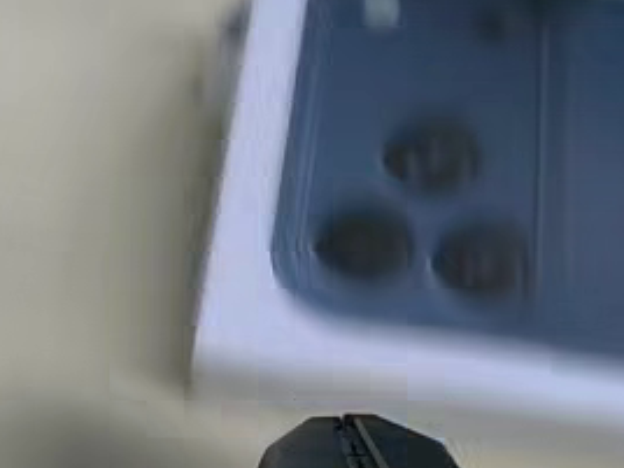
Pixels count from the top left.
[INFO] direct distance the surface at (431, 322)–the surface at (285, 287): 2.3 centimeters
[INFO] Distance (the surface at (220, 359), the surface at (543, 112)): 6.9 centimeters
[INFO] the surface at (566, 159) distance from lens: 15.6 centimeters
